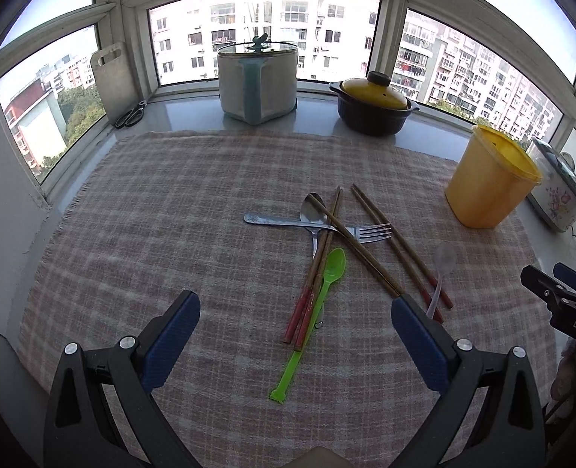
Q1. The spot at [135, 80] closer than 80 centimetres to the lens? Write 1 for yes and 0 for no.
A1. 1

